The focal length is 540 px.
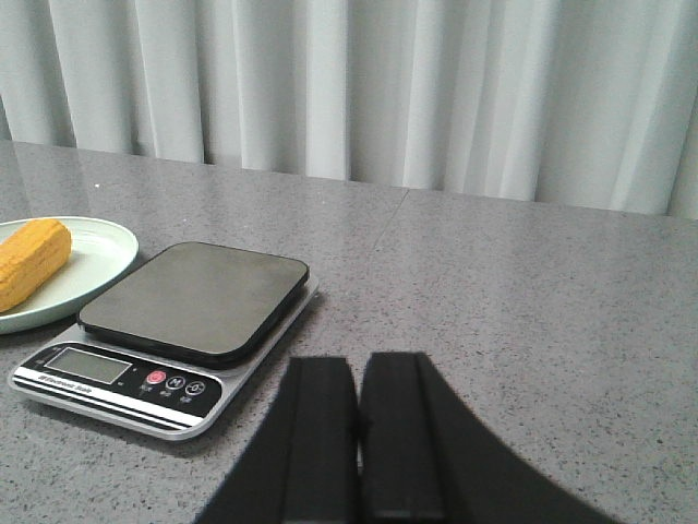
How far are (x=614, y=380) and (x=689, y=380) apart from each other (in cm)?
5.5

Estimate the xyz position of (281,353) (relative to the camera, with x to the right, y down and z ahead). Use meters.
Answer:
(-0.049, 0.079, 0.411)

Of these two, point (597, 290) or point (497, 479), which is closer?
point (497, 479)

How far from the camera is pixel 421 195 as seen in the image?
2.370 feet

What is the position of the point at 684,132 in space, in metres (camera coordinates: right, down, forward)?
(0.403, -0.139, 0.645)

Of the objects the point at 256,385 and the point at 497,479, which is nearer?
the point at 497,479

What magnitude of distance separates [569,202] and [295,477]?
723 millimetres

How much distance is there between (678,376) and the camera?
396 millimetres

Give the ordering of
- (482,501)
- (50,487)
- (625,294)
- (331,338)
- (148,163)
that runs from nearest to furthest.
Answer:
(482,501) → (50,487) → (331,338) → (625,294) → (148,163)

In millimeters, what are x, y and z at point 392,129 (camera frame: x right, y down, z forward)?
(66, -170, 763)

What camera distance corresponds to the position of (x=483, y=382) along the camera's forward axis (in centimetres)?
38.4

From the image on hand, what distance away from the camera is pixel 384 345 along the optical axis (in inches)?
16.56

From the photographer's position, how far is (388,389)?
3.82 inches

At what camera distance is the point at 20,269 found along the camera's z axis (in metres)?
0.47

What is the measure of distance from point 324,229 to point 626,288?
313 mm

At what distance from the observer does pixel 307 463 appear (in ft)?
0.25

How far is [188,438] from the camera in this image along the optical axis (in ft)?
1.10

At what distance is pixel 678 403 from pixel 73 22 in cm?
88.0

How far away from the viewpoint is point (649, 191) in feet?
2.21

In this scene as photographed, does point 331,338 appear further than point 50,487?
Yes

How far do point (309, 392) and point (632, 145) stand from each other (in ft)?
2.26

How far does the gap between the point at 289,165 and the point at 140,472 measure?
0.58m

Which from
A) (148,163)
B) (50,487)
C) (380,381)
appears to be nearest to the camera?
(380,381)
